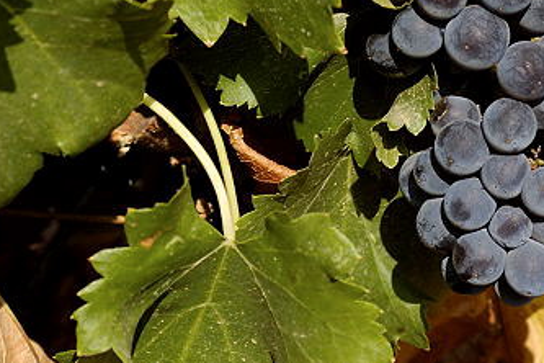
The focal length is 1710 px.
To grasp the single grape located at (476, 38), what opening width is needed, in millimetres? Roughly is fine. 15
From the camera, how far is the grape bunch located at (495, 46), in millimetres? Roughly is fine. 395
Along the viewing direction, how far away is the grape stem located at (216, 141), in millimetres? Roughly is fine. 430
